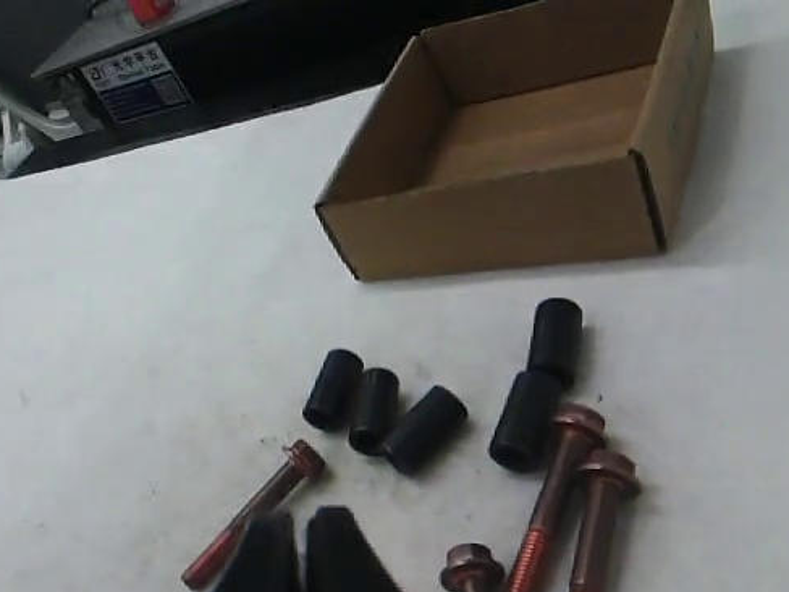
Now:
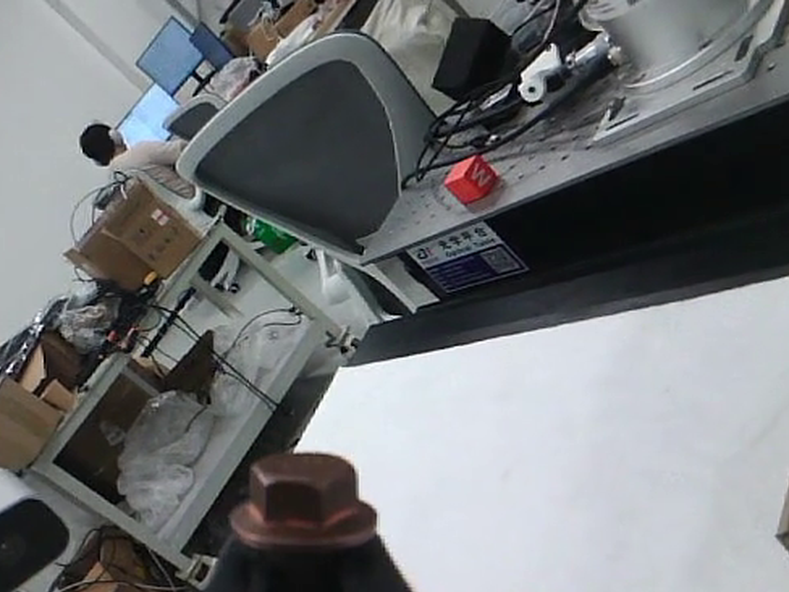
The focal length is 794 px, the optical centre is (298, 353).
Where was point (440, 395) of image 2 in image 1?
[89, 193]
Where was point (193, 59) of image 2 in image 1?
out of view
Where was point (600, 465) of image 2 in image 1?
[213, 224]
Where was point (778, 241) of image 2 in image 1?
[384, 67]
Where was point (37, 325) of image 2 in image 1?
out of view
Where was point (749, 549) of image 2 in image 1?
[309, 262]
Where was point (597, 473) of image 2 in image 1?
[209, 230]
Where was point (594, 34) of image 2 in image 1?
out of view
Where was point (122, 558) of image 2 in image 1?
out of view
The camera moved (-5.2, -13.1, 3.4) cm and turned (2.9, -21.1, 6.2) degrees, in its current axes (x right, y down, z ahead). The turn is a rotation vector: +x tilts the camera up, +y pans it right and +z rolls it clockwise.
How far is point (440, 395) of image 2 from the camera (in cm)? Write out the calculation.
In image 1: (89, 193)
Lens distortion: small
Without the rotation = (89, 193) rotated by (-2.9, 21.1, -6.2) degrees = (373, 246)
Shift in y = 246 - 395 = -149 px
Pixels from centre = 246 - 353 = -107 px
Depth = (focal length · move down - pixels from centre · move ahead) / shift = (794 · (-13.1) - (-107) · 3.4) / (-149) = (-10401.4 - (-363.8)) / (-149) = -10037.6 / (-149) = 67.4 cm
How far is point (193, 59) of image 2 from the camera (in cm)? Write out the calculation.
In image 1: out of view, so can't triangulate
Depth ≈ 363.8 cm
